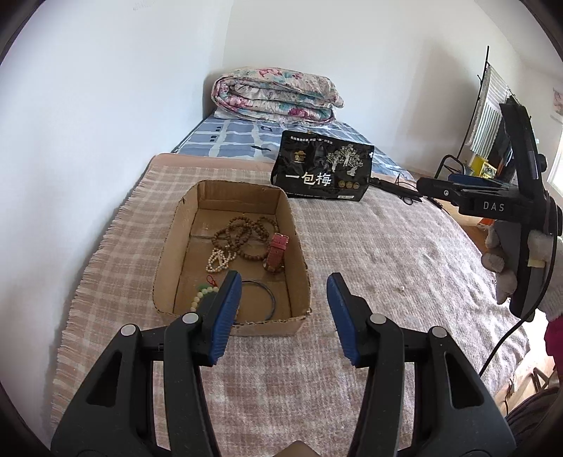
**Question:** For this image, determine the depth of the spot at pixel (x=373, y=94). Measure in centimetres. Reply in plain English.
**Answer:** Relative to the camera, the spot at pixel (x=373, y=94) sits at a depth of 148.4 cm.

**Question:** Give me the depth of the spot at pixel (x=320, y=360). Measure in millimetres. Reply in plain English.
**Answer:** The camera sees the spot at pixel (x=320, y=360) at a depth of 225 mm.

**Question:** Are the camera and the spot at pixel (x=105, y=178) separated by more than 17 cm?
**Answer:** yes

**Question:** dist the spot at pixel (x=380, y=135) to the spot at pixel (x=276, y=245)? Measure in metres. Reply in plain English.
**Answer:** Measured in 3D, the distance from the spot at pixel (x=380, y=135) to the spot at pixel (x=276, y=245) is 1.889 m.

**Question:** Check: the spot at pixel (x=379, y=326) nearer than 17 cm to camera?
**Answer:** yes

